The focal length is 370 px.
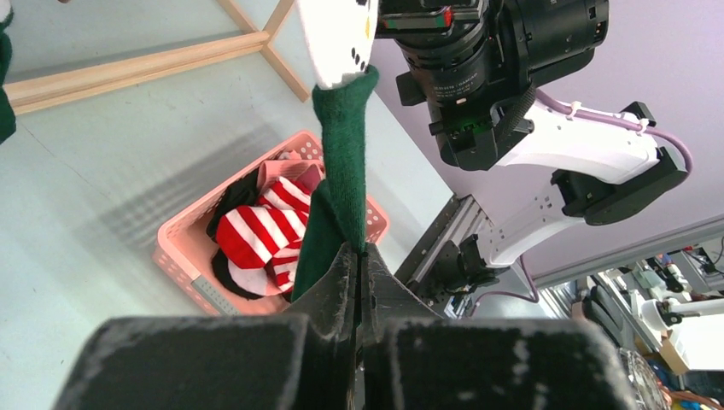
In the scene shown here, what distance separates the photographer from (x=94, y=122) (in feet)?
1.523

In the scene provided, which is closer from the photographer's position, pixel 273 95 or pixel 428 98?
pixel 428 98

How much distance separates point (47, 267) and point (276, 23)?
0.529 meters

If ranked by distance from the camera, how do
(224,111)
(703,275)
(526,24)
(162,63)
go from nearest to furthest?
(526,24), (162,63), (224,111), (703,275)

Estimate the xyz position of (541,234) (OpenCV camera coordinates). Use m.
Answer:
(0.265, 0.041, 0.544)

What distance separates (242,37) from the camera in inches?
25.48

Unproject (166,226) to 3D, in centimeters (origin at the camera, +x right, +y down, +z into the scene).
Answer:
(-20.7, 2.1, 38.3)

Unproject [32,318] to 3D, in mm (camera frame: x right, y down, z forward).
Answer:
(-320, 107, 350)

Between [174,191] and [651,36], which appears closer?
[174,191]

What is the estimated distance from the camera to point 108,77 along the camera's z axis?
0.469 metres

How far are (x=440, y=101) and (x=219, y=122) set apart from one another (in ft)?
1.432

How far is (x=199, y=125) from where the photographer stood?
56.1 centimetres

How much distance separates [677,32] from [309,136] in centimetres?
66.4

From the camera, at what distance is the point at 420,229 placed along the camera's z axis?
79.7 centimetres

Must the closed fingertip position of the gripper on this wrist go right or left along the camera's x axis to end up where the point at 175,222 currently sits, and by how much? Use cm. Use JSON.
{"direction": "left", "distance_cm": 20.2}

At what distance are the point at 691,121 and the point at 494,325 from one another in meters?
0.901

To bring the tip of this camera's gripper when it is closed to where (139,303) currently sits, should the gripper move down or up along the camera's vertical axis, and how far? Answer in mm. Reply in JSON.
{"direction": "down", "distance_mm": 92}

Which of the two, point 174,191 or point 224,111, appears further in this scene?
point 224,111

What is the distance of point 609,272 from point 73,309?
1503 mm

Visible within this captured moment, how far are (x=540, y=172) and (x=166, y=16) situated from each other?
2.717 ft

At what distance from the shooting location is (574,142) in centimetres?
34.3

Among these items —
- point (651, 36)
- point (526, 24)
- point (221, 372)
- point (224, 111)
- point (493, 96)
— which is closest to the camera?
point (221, 372)

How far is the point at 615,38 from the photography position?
0.679 metres

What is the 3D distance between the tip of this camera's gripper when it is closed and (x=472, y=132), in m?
0.168

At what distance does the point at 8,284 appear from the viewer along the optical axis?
1.151 feet

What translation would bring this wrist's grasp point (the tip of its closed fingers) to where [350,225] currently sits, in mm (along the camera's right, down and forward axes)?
(-3, -11, -16)

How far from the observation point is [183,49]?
55.5 centimetres
